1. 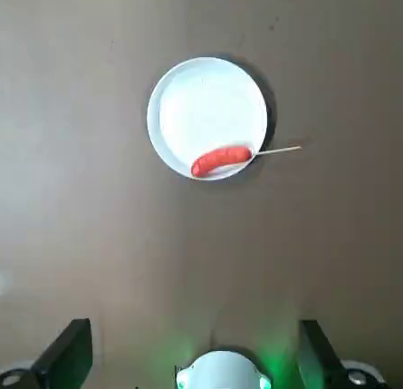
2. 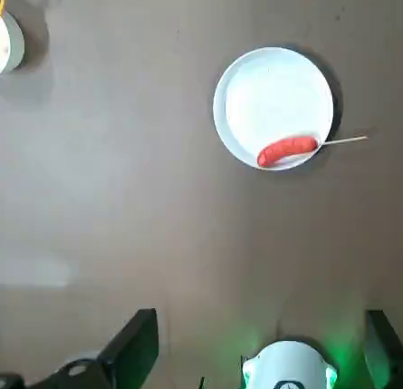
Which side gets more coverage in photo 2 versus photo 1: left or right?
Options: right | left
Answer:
left
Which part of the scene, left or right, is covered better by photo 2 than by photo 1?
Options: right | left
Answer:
left
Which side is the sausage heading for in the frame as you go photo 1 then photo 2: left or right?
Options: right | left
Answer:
right
